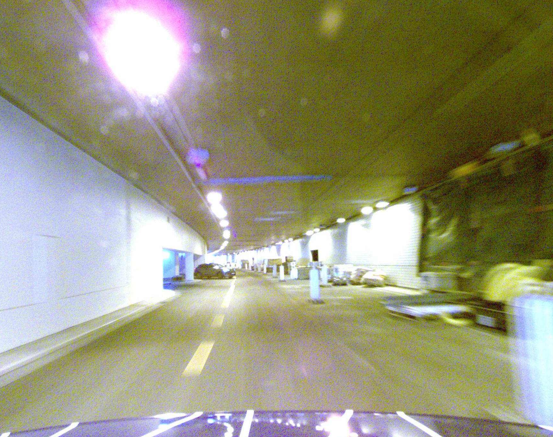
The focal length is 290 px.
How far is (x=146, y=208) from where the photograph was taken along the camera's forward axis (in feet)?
39.1

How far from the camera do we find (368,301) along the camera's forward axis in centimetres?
1106

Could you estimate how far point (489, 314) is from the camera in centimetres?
657

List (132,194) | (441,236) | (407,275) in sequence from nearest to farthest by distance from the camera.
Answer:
(132,194)
(441,236)
(407,275)

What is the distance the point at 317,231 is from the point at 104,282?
23.8 metres

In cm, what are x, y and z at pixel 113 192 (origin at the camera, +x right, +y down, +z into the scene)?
(-512, -81, 898)

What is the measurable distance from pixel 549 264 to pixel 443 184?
5029 millimetres

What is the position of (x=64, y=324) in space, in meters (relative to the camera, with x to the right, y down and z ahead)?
(-4.76, 2.33, 5.86)

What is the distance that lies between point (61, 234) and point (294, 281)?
1781 cm

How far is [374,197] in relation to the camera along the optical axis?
14187 mm

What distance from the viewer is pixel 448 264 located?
37.5ft

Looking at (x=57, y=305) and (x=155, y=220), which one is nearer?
(x=57, y=305)

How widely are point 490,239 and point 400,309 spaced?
4521 mm

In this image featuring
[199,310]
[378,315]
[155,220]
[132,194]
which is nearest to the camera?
[378,315]

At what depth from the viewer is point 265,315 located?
8587 millimetres

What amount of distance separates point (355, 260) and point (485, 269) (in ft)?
36.0

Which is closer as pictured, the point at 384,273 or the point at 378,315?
the point at 378,315

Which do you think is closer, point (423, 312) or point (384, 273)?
point (423, 312)

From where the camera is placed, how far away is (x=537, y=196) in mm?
8450

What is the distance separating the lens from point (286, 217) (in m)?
19.6

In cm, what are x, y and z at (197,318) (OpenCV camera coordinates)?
(-239, 300, 826)

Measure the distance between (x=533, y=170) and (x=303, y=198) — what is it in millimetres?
7505

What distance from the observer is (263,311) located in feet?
30.4
